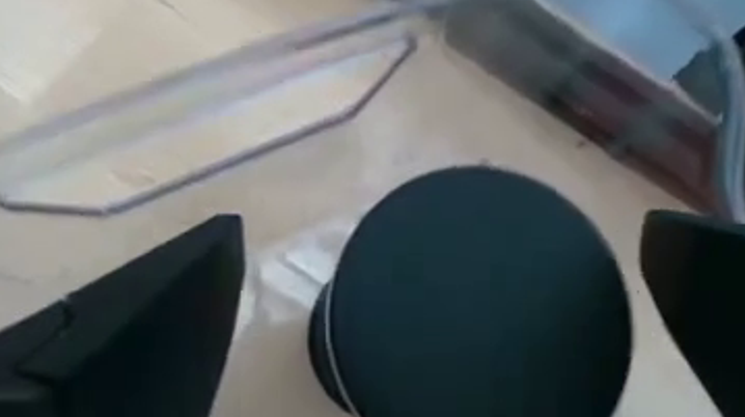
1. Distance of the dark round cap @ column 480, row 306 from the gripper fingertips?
1.2 cm
